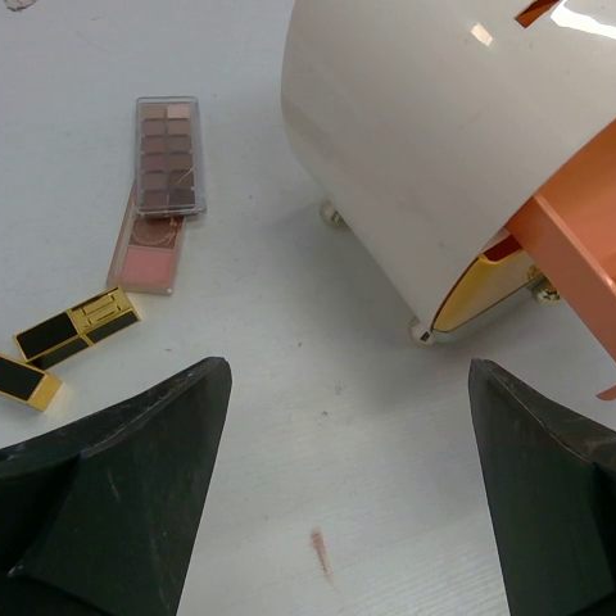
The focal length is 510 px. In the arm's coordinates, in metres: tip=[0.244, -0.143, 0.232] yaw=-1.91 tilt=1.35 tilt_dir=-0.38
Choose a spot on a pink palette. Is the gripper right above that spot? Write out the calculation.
Pink palette: pixel (144, 257)
Spot straight below the gripper: (301, 478)
Offset right in the picture ≈ -0.129 m
Offset up in the picture ≈ 0.156 m
Picture right, in the arm's axes = (cos(yaw), sin(yaw)) = (cos(-1.91), sin(-1.91)) = (-0.333, -0.943)
Picture up, in the arm's axes = (-sin(yaw), cos(yaw)) = (0.943, -0.333)
Move = offset right × picture right + offset up × picture up = -0.129 × (-0.333, -0.943) + 0.156 × (0.943, -0.333) = (0.190, 0.070) m
New position = tip + move = (0.244, -0.143) + (0.190, 0.070) = (0.434, -0.073) m
Distance to move = √(0.190² + 0.070²) = 0.202 m
Lined up (within 0.02 m)? 0.202 ≥ 0.02, so no
